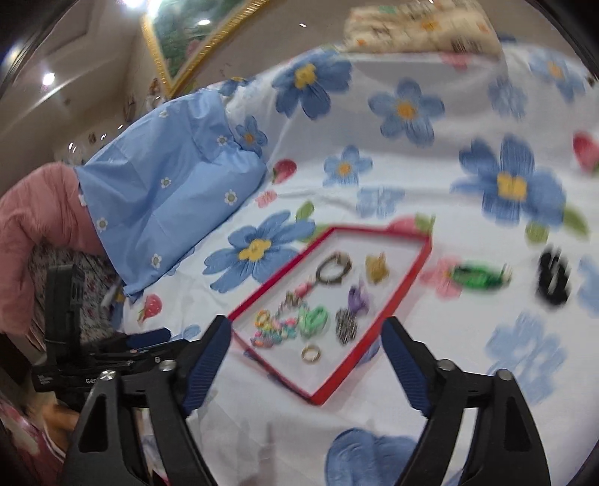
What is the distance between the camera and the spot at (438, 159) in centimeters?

approximately 43.1cm

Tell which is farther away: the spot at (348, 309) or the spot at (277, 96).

the spot at (277, 96)

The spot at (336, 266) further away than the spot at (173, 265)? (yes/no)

no

